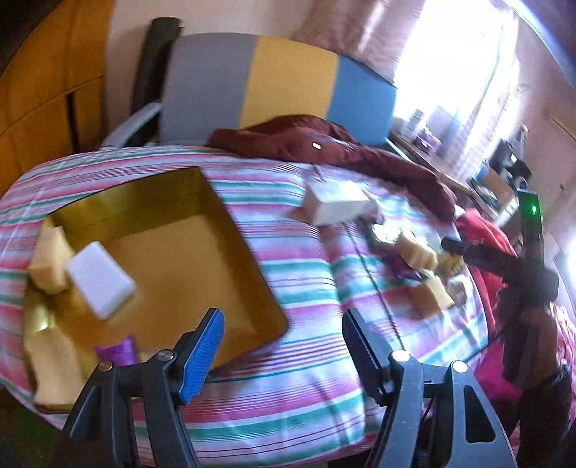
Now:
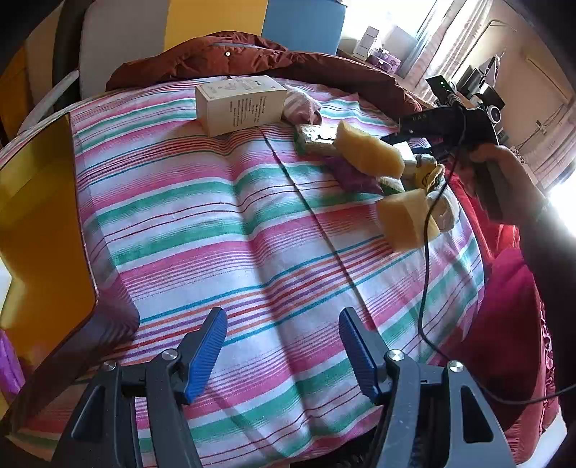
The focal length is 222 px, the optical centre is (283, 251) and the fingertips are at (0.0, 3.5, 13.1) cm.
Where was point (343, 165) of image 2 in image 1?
[398, 259]
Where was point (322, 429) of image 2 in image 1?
[372, 425]
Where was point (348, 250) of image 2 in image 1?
[398, 316]
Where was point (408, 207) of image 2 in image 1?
[436, 290]
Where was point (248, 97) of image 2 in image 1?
[344, 203]
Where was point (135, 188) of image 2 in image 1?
[267, 254]
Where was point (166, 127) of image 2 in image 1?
[279, 208]
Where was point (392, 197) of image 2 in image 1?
[425, 282]
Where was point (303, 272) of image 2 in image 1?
[372, 326]
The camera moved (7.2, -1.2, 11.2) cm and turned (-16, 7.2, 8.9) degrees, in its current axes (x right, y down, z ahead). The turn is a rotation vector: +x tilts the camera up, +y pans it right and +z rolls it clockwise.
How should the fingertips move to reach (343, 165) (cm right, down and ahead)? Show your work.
In image 1: (398, 259)
Lens distortion: too large to triangulate
Estimated depth ≈ 21.3 cm
Right of the camera ≈ 6.3 cm
Down from the camera ≈ -9.1 cm
Offset = (right, down, depth) - fingertips = (6.3, -9.1, 21.3) - (0.0, 3.5, 13.1) = (6.3, -12.6, 8.2) cm
Would the fingertips close on that exact spot? no
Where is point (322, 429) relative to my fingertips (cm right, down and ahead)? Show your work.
In image 1: (372, 425)
Lens distortion: too large to triangulate
Estimated depth ≈ 12.3 cm
Right of the camera ≈ 2.9 cm
Down from the camera ≈ 13.1 cm
Offset = (right, down, depth) - fingertips = (2.9, 13.1, 12.3) - (0.0, 3.5, 13.1) = (2.9, 9.6, -0.8) cm
Would the fingertips close on that exact spot? no
